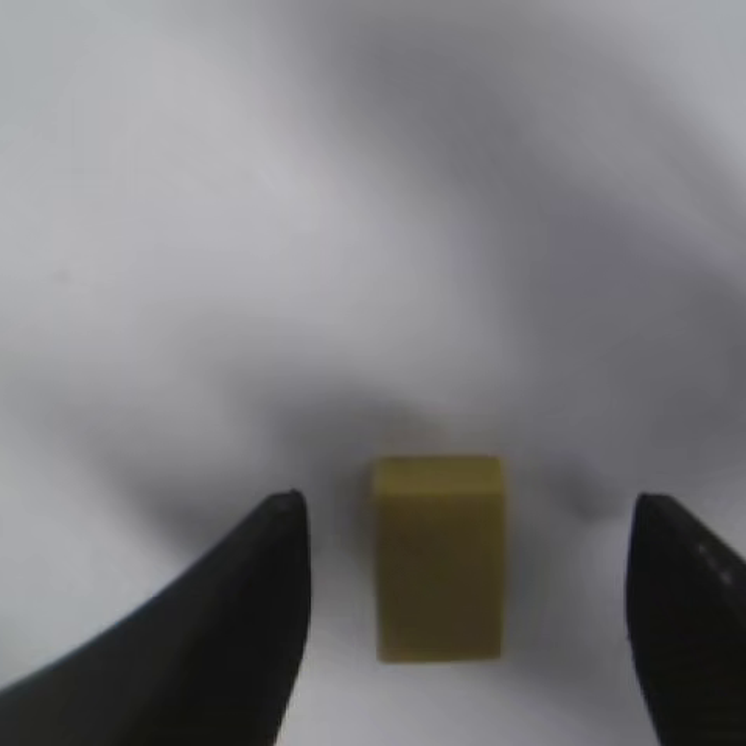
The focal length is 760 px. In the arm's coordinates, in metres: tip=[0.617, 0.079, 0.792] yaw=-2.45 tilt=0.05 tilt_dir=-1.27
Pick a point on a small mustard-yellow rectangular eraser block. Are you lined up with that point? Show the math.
Small mustard-yellow rectangular eraser block: pixel (439, 580)
Where the gripper would land: (464, 540)
Error right in the picture: about -0.004 m
Error up in the picture: about -0.007 m
Picture right, in the arm's axes = (cos(yaw), sin(yaw)) = (cos(-2.45), sin(-2.45)) = (-0.770, -0.638)
Picture up, in the arm's axes = (-sin(yaw), cos(yaw)) = (0.638, -0.770)
Move = error right * picture right + error up * picture up = -0.004 * (-0.770, -0.638) + (-0.007) * (0.638, -0.770) = (-0.001, 0.008) m
New position = tip + move = (0.617, 0.079) + (-0.001, 0.008) = (0.616, 0.087) m
Length of the move = sqrt((-0.001)^2 + 0.008^2) = 0.008 m
Lined up (within 0.02 m)? 0.008 < 0.02, so yes
